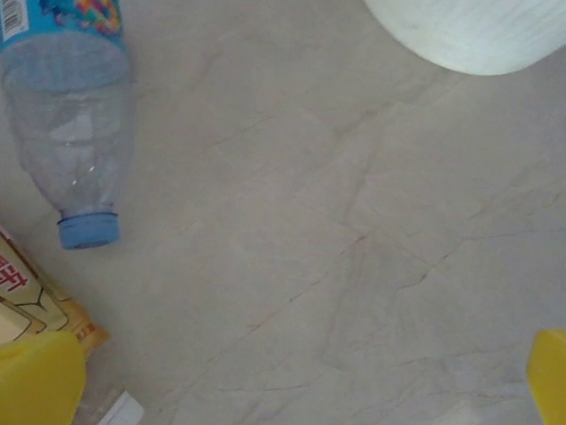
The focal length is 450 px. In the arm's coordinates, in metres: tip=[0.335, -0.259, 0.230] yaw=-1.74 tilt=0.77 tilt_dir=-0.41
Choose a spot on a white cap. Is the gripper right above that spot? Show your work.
White cap: pixel (113, 423)
Spot straight below the gripper: (230, 329)
Offset right in the picture ~ -0.061 m
Offset up in the picture ~ -0.045 m
Picture right, in the arm's axes = (cos(yaw), sin(yaw)) = (cos(-1.74), sin(-1.74)) = (-0.168, -0.986)
Picture up, in the arm's axes = (-sin(yaw), cos(yaw)) = (0.986, -0.168)
Move = offset right * picture right + offset up * picture up = -0.061 * (-0.168, -0.986) + (-0.045) * (0.986, -0.168) = (-0.034, 0.068) m
New position = tip + move = (0.335, -0.259) + (-0.034, 0.068) = (0.301, -0.191) m
Distance to move = sqrt((-0.034)**2 + 0.068**2) = 0.076 m
Lined up (within 0.02 m)? 0.076 >= 0.02, so no
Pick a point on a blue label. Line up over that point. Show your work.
Blue label: pixel (57, 1)
Spot straight below the gripper: (230, 329)
Offset right in the picture ~ -0.108 m
Offset up in the picture ~ 0.177 m
Picture right, in the arm's axes = (cos(yaw), sin(yaw)) = (cos(-1.74), sin(-1.74)) = (-0.168, -0.986)
Picture up, in the arm's axes = (-sin(yaw), cos(yaw)) = (0.986, -0.168)
Move = offset right * picture right + offset up * picture up = -0.108 * (-0.168, -0.986) + 0.177 * (0.986, -0.168) = (0.193, 0.077) m
New position = tip + move = (0.335, -0.259) + (0.193, 0.077) = (0.528, -0.182) m
Distance to move = sqrt(0.193**2 + 0.077**2) = 0.208 m
Lined up to begin with (within 0.02 m)? 0.208 >= 0.02, so no
